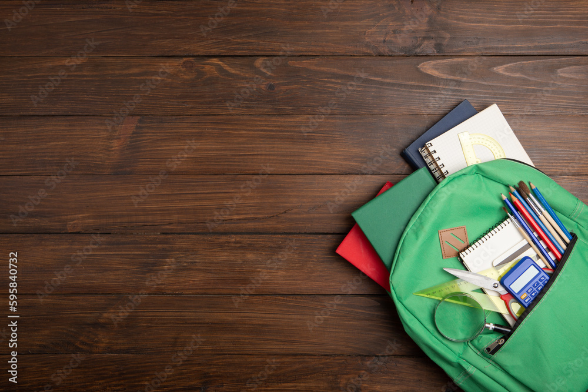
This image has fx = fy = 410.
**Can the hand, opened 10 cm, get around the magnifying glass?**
yes

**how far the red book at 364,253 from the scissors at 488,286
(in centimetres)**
about 19.9 cm

